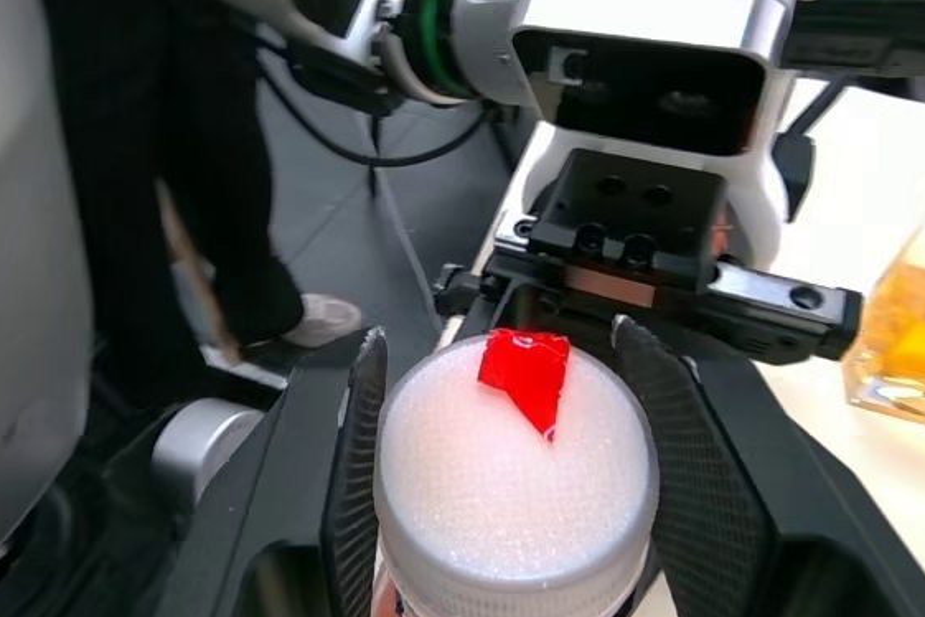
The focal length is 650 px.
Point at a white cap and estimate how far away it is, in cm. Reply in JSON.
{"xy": [515, 485], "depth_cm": 7.9}
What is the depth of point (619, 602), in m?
0.08
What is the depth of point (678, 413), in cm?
7.8
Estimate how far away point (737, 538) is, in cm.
6.3
